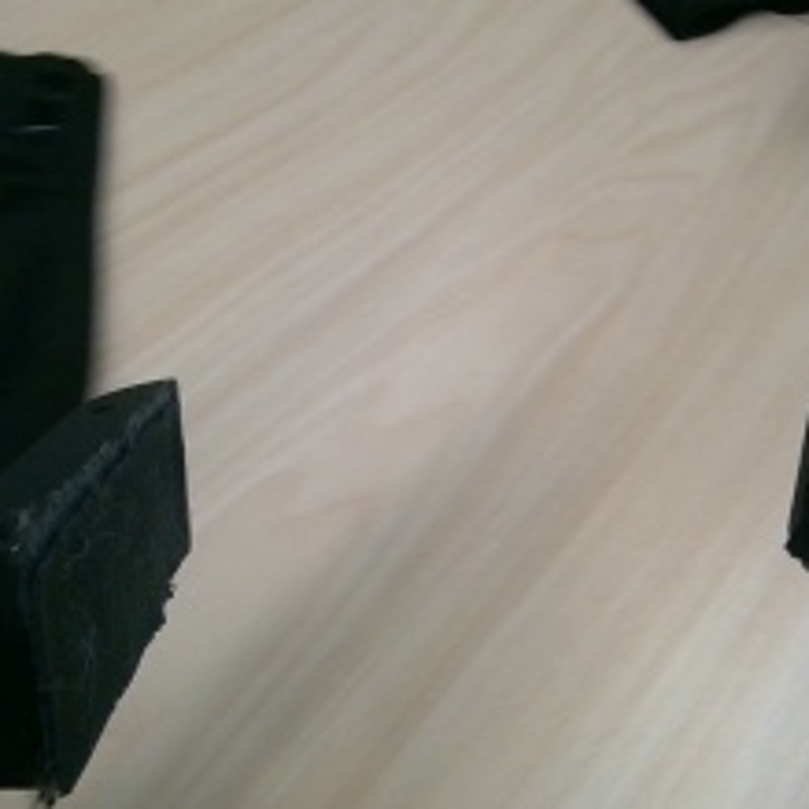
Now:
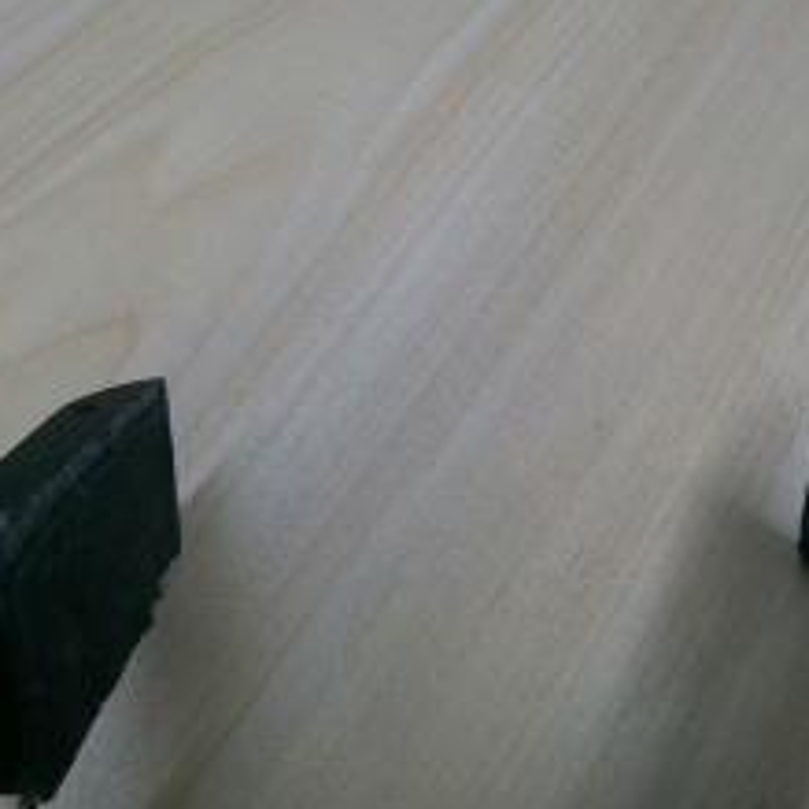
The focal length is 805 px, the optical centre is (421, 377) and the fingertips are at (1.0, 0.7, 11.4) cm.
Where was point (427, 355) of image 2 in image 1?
[520, 546]
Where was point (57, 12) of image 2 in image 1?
[322, 288]
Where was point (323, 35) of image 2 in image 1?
[476, 331]
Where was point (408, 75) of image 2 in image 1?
[523, 367]
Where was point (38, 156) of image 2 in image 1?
[317, 387]
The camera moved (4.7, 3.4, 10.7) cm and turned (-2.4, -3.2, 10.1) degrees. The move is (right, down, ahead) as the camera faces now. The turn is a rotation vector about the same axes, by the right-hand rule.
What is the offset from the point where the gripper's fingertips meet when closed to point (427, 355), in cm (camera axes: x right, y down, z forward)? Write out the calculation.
Match in image 1: (520, 546)
Lens distortion: small
With the camera's turn undone = (520, 546) rotated by (2.4, 3.2, -10.1) degrees = (590, 489)
Shift in x = 590 - 427 = 163 px
Pixels from centre = 590 - 421 = 169 px
Depth = (focal length * move right - pixels from centre * move ahead) / shift = (805 * 4.7 - 169 * 10.7) / 163 = (3783.5 - 1808.3) / 163 = 1975.2 / 163 = 12.1 cm
Right of the camera = (x - centre x) * depth / focal length = (427 - 421) * 12.1 / 805 = 0.1 cm
Down from the camera = (y - centre y) * depth / focal length = (355 - 377) * 12.1 / 805 = -0.3 cm
Offset = (right, down, depth) - fingertips = (0.1, -0.3, 12.1) - (1.0, 0.7, 11.4) = (-0.9, -1.0, 0.7) cm
Between the fingers? maybe
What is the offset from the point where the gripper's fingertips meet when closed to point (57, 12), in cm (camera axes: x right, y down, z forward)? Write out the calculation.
Match in image 1: (322, 288)
Lens distortion: small
With the camera's turn undone = (322, 288) rotated by (2.4, 3.2, -10.1) degrees = (350, 269)
Shift in x = 350 - 57 = 293 px
Pixels from centre = 350 - 421 = -71 px
Depth = (focal length * move right - pixels from centre * move ahead) / shift = (805 * 4.7 - (-71) * 10.7) / 293 = (3783.5 - (-759.7)) / 293 = 4543.2 / 293 = 15.5 cm
Right of the camera = (x - centre x) * depth / focal length = (57 - 421) * 15.5 / 805 = -7.0 cm
Down from the camera = (y - centre y) * depth / focal length = (12 - 377) * 15.5 / 805 = -7.0 cm
Offset = (right, down, depth) - fingertips = (-7.0, -7.0, 15.5) - (1.0, 0.7, 11.4) = (-8.0, -7.7, 4.1) cm
Between the fingers? no
